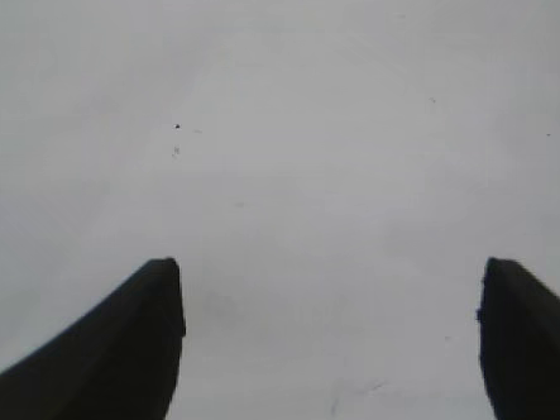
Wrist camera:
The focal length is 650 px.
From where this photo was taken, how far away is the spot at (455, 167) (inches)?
15.9 inches
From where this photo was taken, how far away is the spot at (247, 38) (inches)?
18.5 inches
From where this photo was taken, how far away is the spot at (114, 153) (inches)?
16.7 inches
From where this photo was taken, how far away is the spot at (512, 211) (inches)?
15.1 inches
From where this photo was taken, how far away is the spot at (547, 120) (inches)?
16.4 inches
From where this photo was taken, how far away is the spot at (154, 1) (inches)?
19.5 inches
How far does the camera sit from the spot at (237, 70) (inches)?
17.9 inches
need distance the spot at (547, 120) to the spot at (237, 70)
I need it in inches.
8.4 inches
